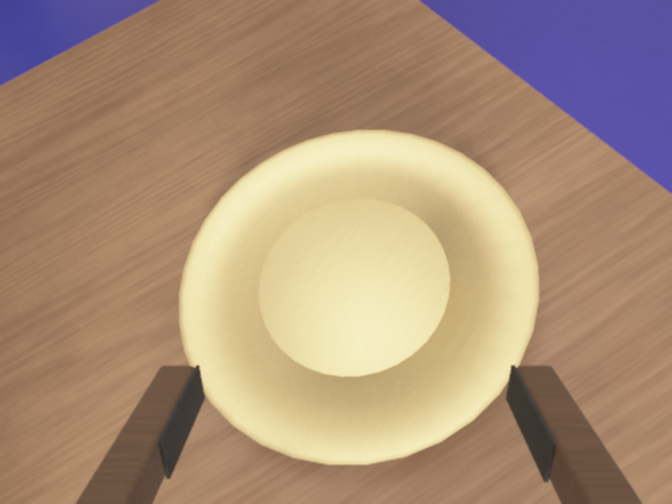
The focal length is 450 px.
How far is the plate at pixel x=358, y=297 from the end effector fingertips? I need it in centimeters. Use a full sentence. The straight-line distance between the gripper tips and the plate is 9.5 cm.
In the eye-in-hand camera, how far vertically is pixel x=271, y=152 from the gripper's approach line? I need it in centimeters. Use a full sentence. In end-effector coordinates, the vertical delta from the gripper's pointing axis to pixel x=271, y=152 is 3.6 cm up.
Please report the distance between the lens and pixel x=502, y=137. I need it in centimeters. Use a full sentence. From the lens, pixel x=502, y=137 is about 26.7 cm away.
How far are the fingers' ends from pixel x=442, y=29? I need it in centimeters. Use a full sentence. The straight-line distance between the gripper tips and pixel x=442, y=29 is 27.7 cm.
